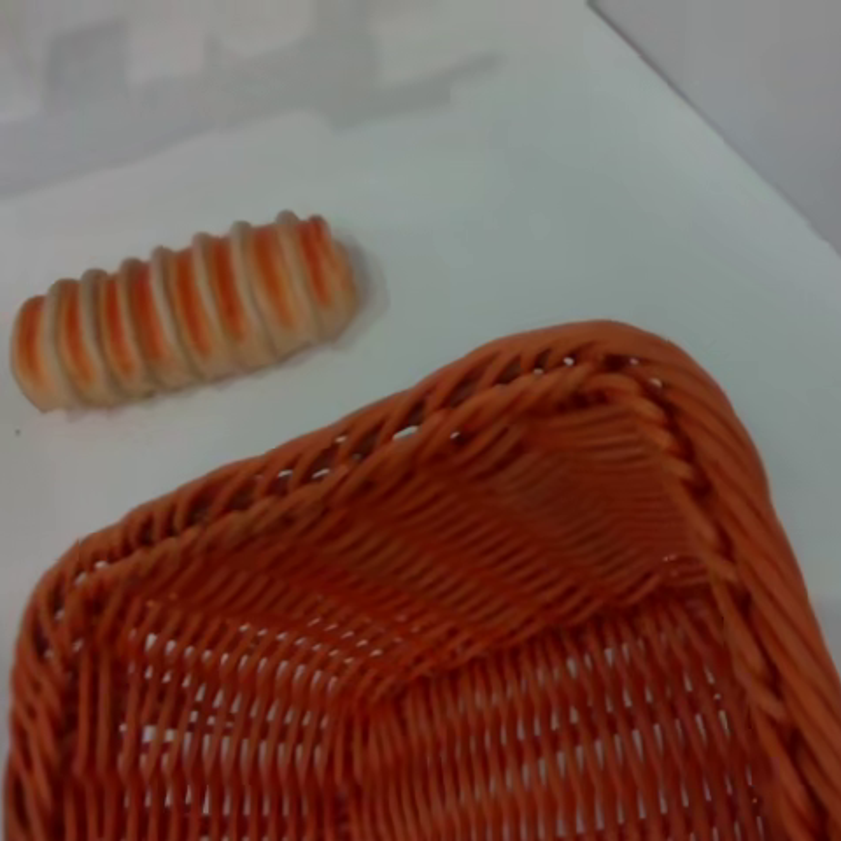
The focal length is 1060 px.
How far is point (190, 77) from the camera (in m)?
0.561
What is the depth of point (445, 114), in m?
0.519
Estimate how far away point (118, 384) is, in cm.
42.5
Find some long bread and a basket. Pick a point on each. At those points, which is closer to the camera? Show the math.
Long bread: pixel (179, 312), depth: about 41.6 cm
Basket: pixel (451, 649), depth: about 34.3 cm
Compare the depths: 34.3 < 41.6
Answer: basket
